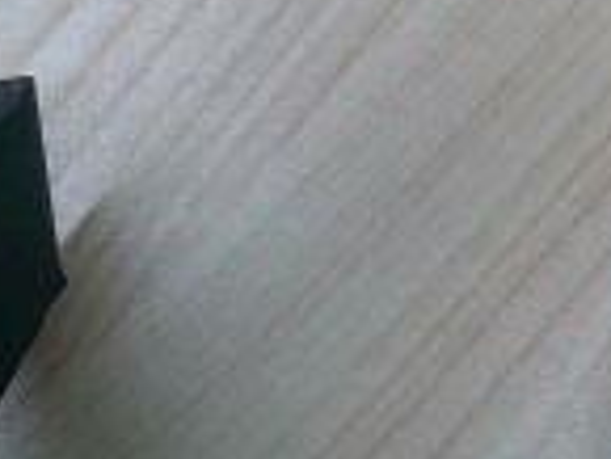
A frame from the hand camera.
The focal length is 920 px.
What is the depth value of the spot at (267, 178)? around 10.6 cm
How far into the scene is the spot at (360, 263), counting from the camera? around 10.2 cm
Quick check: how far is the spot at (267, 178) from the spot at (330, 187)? around 0.7 cm
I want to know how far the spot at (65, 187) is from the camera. around 10.7 cm
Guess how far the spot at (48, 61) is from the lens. around 11.2 cm
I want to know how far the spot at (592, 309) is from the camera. around 10.0 cm
